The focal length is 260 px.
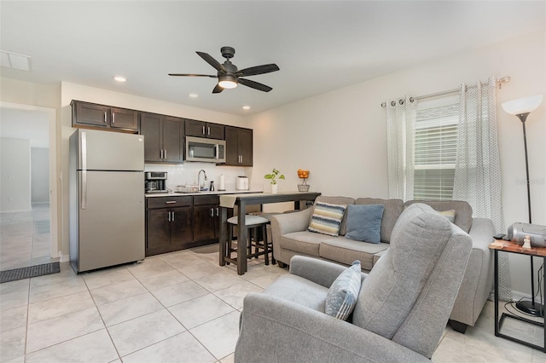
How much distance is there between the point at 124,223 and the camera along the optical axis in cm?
353

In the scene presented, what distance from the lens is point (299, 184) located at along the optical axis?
453 cm

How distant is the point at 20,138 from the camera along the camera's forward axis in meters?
8.66

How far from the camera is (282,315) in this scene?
1158 mm

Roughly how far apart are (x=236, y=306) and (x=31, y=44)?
131 inches

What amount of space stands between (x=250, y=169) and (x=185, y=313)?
12.0 ft

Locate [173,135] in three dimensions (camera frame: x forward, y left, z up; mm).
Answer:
(4469, 1723, 806)

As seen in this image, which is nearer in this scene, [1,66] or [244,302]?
[244,302]

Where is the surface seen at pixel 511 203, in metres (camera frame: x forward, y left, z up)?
(2.58, -2.38, -0.22)

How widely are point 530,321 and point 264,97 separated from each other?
4107 millimetres

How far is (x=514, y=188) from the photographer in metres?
2.55

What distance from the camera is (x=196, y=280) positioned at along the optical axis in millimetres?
3057

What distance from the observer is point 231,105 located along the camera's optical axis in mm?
4820

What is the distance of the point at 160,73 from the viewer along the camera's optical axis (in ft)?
11.0

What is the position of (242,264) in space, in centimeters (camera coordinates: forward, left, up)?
(325, 38, -105)

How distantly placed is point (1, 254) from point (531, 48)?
7.35 m

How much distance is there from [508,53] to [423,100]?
2.72 ft

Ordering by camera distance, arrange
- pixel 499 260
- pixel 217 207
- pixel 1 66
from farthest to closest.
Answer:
pixel 217 207
pixel 1 66
pixel 499 260

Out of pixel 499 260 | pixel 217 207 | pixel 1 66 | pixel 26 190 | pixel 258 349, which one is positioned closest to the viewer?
pixel 258 349

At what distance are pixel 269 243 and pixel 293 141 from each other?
6.09 feet

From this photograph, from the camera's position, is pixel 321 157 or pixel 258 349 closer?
pixel 258 349

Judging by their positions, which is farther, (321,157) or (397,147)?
(321,157)

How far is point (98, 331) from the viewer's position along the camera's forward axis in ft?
6.75
